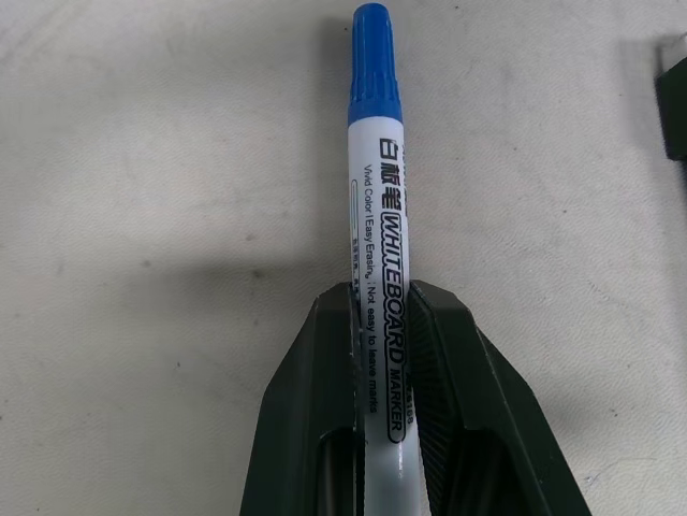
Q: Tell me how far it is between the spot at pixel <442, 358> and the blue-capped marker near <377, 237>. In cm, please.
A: 3.3
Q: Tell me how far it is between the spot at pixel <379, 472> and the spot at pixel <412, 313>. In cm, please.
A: 3.4
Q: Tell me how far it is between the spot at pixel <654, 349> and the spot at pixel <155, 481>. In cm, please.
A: 12.4
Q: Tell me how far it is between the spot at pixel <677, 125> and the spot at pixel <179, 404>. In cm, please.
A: 14.6
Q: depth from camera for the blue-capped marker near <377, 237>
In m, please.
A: 0.092
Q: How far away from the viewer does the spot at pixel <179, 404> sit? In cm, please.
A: 9.8
